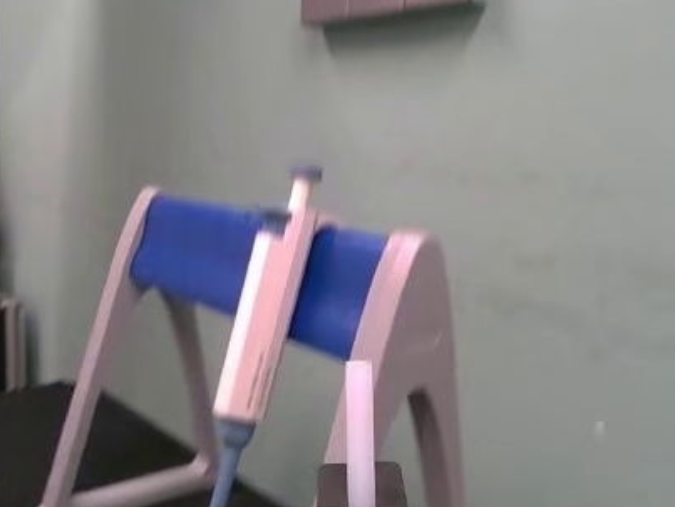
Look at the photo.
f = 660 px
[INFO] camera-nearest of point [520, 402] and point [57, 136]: point [520, 402]
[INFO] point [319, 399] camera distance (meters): 0.923
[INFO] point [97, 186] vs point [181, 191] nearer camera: point [181, 191]
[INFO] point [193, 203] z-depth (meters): 0.487
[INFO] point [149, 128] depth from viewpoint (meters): 1.206
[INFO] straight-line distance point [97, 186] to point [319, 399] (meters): 0.731
